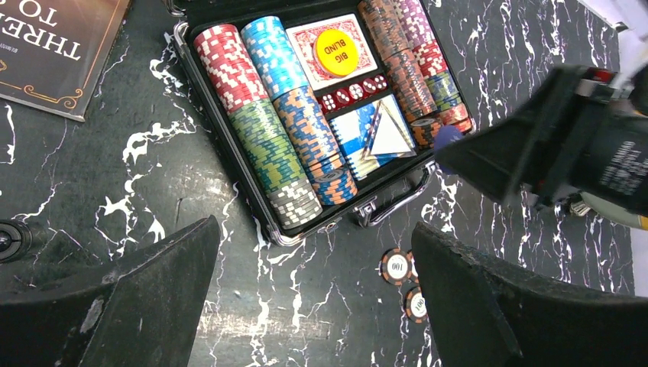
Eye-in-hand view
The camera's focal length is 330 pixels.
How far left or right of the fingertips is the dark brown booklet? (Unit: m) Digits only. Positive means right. -0.195
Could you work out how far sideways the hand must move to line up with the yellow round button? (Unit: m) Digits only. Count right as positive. 0.018
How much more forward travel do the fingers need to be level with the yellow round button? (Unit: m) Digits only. 0.234
